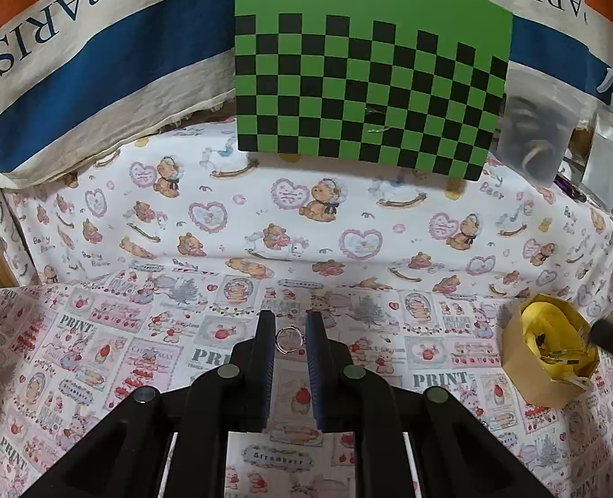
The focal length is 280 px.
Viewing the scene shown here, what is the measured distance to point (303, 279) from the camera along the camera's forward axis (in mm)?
267

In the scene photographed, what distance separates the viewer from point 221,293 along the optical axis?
0.811 ft

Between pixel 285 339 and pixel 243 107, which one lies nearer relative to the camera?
pixel 243 107

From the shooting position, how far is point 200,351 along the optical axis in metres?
0.194

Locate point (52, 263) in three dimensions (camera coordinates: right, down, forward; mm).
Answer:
(-380, 23, 280)

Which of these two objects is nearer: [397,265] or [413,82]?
[413,82]

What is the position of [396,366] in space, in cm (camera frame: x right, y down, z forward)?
(7.5, 9.5, 20.1)

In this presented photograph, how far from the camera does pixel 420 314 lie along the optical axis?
0.244 meters

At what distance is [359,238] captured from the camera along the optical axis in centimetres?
22.7

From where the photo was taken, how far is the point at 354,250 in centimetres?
23.3

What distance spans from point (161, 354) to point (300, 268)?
14.8cm

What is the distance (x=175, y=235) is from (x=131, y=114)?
123mm

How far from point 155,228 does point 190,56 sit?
0.543 ft

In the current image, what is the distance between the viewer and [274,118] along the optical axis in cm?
15.5

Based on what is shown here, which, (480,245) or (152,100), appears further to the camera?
(480,245)

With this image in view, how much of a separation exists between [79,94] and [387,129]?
0.781 ft

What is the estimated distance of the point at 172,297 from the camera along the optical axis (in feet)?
0.786
